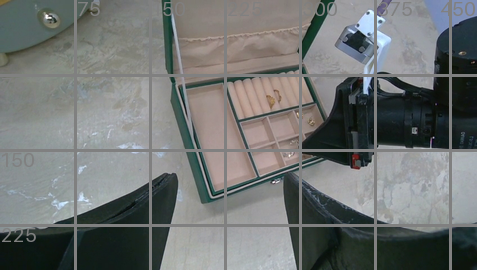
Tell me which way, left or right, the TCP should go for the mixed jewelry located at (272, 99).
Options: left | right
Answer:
right
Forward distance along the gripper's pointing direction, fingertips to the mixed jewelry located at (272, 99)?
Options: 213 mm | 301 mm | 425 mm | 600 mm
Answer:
213 mm
